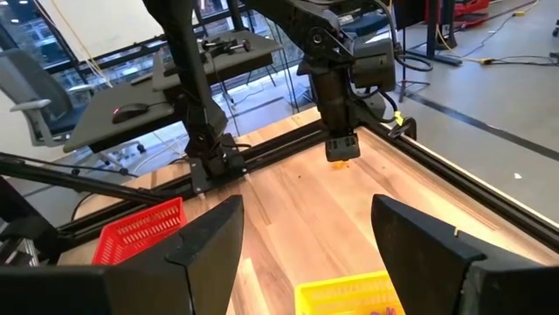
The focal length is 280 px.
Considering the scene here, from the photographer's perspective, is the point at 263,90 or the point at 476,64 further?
the point at 263,90

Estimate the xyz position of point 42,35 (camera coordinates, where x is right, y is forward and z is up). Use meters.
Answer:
(-2.316, 2.669, 1.159)

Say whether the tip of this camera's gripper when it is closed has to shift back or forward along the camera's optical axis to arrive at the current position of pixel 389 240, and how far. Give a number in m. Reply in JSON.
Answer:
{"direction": "back", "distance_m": 0.020}

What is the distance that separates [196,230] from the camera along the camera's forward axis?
2.86 inches

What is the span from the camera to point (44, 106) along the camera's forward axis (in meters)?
2.086

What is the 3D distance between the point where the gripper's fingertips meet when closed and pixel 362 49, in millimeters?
365

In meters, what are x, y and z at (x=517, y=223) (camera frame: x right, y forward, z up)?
(0.331, 0.397, -0.094)

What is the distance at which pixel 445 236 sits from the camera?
0.070 m

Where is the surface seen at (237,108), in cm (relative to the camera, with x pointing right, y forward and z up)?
(-51.9, 308.2, 52.5)

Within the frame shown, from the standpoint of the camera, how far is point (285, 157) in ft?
2.209

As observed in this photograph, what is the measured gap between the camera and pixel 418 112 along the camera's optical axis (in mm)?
2286

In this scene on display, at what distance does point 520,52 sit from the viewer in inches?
106.87

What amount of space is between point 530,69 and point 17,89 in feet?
13.664

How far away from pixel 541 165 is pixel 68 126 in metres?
3.307

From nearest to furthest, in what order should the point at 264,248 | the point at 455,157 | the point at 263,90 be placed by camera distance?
the point at 264,248
the point at 455,157
the point at 263,90

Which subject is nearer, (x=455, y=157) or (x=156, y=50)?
(x=455, y=157)

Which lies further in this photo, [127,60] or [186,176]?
[127,60]

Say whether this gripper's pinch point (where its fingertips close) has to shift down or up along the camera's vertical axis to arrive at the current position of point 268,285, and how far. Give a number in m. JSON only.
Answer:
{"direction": "down", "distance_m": 0.171}

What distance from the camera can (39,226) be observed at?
540 millimetres

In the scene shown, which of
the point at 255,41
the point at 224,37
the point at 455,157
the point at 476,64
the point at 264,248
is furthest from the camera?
the point at 476,64

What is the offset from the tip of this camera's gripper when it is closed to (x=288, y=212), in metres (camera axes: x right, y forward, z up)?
(-0.003, 0.419, -0.084)

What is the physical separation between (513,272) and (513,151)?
2.133 meters

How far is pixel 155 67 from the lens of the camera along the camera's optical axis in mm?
1082

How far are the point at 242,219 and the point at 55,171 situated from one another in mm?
591

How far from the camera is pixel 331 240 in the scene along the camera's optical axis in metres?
0.455

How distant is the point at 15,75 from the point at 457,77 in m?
3.692

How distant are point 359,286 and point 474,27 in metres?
4.285
